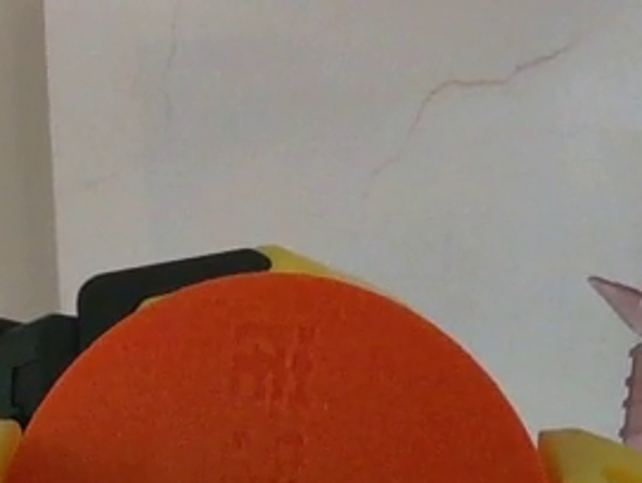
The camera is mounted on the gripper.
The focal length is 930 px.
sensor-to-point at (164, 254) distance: 586 mm.
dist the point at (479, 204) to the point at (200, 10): 227 mm.
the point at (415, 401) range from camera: 80 mm.
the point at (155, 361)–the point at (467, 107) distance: 313 mm.
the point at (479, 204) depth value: 380 mm.
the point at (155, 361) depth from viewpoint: 82 mm.
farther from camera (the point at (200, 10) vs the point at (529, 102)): The point at (200, 10).
